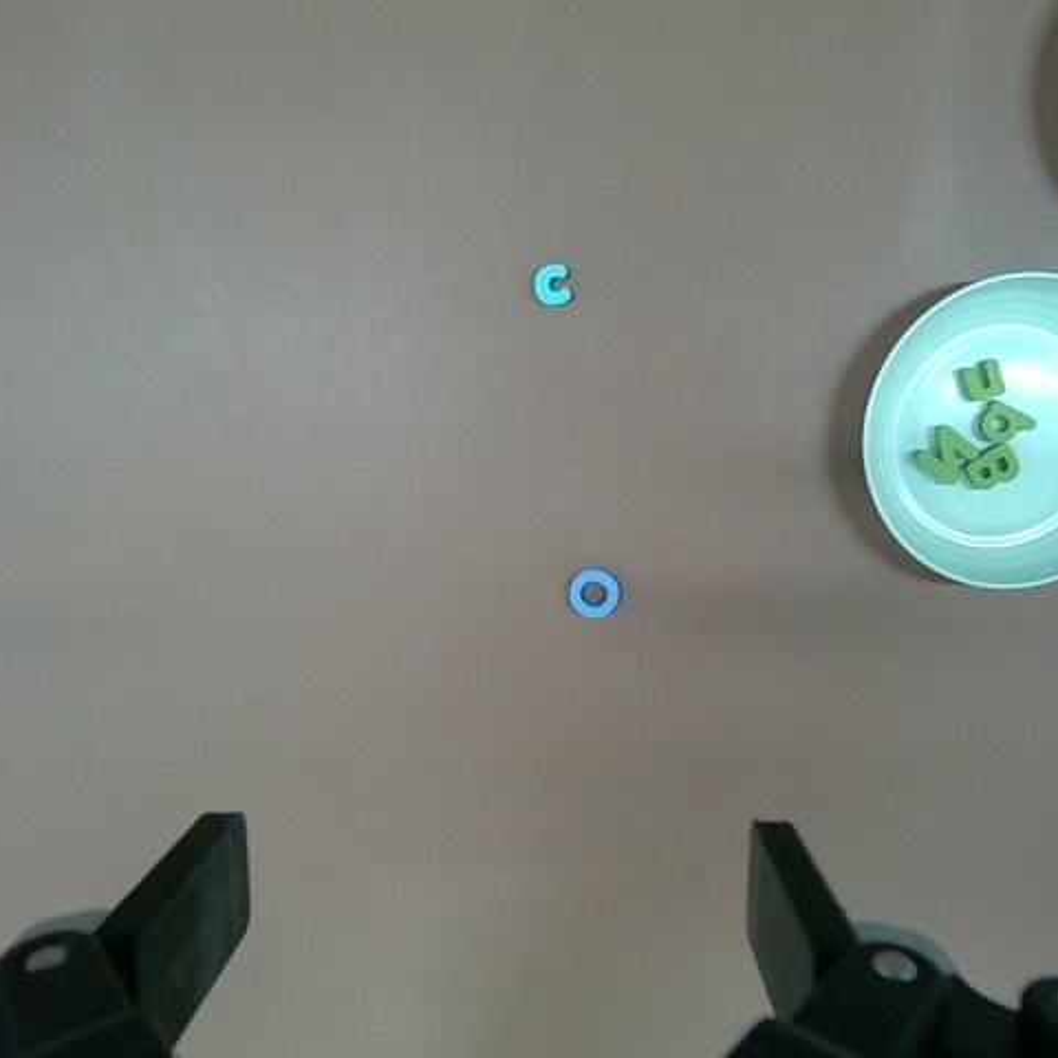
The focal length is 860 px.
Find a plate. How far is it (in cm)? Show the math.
Position in the image: (1023, 406)
Edge pixels: (1019, 274), (1019, 587)
Apparent size = 587 − 274 = 313 px
Real size ≈ 19.7 cm
Depth = focal length × real size ÷ apparent size = 860 × 19.7 ÷ 313 = 54.1 cm
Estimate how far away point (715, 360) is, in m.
0.551
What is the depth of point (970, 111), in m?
0.525
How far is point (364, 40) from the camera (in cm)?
51.9
